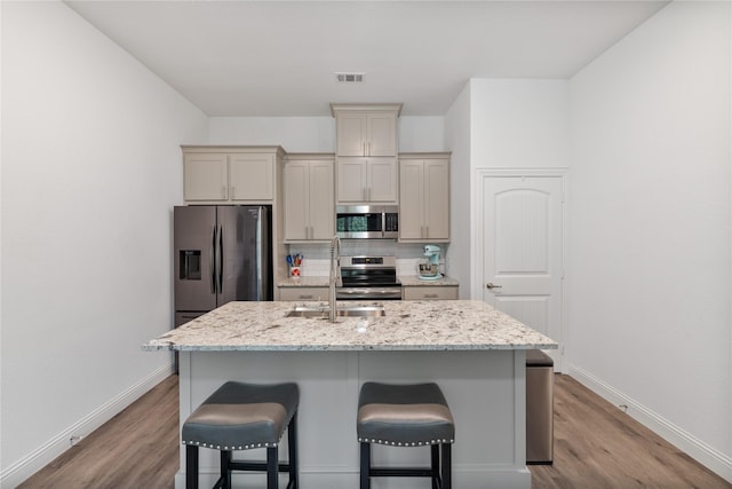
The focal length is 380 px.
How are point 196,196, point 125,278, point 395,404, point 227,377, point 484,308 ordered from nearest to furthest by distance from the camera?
1. point 395,404
2. point 227,377
3. point 484,308
4. point 125,278
5. point 196,196

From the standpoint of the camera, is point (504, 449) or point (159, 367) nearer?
point (504, 449)

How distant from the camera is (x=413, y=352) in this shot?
195 centimetres

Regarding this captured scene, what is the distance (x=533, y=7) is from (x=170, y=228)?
3658 millimetres

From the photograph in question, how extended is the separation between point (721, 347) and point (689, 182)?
1005 millimetres

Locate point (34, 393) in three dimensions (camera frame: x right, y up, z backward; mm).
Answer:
(-1960, -880, -2223)

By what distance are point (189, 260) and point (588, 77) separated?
4.15 meters

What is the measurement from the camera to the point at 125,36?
2.85 m

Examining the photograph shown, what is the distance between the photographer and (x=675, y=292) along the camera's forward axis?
8.09 feet

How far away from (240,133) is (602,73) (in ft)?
12.8

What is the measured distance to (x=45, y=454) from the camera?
2.27 metres

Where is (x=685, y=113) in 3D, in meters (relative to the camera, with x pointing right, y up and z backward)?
(2.04, 0.83, -2.40)

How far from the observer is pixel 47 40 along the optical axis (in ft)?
7.66

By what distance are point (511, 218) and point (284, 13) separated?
2636 mm

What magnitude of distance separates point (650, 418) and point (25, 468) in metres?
3.98

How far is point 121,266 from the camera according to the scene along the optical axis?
3.02 meters

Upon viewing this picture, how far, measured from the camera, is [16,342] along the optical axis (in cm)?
211

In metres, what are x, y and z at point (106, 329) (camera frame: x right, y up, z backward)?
(-1.96, -0.64, -2.85)

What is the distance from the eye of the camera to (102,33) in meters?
2.81

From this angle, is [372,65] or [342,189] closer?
[372,65]

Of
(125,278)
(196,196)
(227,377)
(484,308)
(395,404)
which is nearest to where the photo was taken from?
(395,404)

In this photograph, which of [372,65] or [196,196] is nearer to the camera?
[372,65]

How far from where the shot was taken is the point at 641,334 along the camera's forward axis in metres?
2.77
